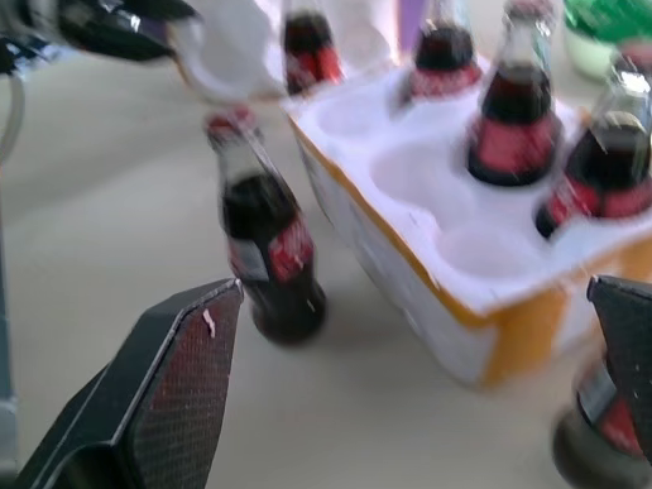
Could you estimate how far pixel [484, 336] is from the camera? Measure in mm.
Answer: 259 mm
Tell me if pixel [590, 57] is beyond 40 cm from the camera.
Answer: yes
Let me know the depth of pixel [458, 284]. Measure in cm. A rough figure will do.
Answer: 26 cm
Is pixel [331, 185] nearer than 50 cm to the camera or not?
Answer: yes
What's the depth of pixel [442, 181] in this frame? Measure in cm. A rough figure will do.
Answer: 35 cm
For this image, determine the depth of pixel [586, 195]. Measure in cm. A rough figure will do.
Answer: 27 cm
